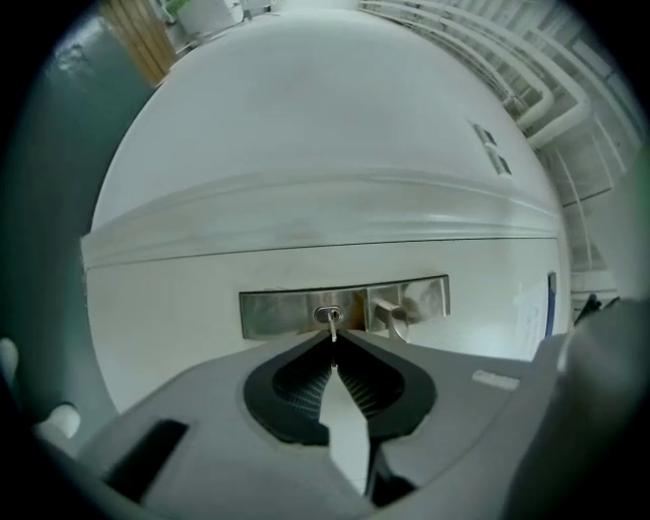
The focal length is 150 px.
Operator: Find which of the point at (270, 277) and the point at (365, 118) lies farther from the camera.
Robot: The point at (365, 118) lies farther out.
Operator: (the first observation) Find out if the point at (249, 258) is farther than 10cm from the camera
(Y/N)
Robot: Y.
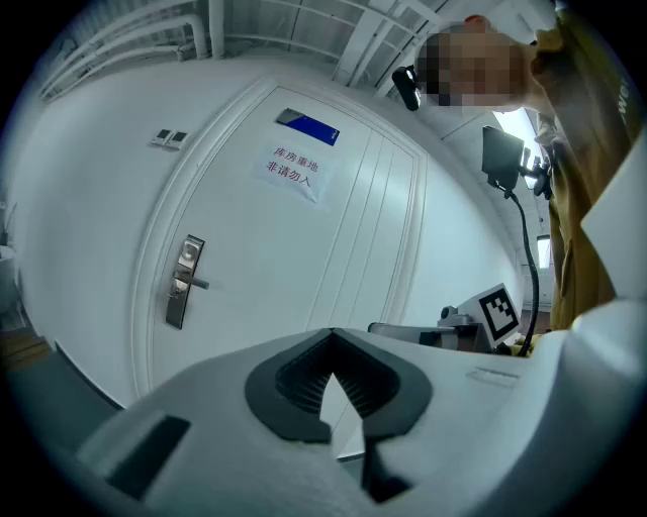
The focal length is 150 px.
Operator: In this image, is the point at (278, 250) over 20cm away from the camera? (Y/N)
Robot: Y.
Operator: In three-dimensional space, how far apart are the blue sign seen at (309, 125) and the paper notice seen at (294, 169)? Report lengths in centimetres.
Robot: Approximately 27.1cm.
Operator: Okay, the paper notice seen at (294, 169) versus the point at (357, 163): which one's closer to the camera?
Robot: The paper notice seen at (294, 169) is in front.
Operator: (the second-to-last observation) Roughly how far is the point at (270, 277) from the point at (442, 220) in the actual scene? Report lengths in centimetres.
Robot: About 28.4cm apart.
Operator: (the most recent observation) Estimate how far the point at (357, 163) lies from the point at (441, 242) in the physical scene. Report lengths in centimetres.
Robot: It's about 64.7cm.
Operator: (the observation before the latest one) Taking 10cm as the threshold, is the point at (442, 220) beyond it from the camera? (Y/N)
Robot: Y.
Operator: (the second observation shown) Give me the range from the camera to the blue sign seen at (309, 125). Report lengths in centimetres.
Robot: 58.2cm.
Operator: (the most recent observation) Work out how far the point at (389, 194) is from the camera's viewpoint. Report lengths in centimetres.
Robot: The camera is 68.3cm from the point at (389, 194).
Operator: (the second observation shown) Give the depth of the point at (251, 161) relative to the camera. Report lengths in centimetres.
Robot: Roughly 50.5cm.
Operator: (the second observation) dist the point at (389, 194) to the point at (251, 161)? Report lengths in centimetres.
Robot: 63.4cm or so.
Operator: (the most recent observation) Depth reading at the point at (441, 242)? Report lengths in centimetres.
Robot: Close to 76.1cm.
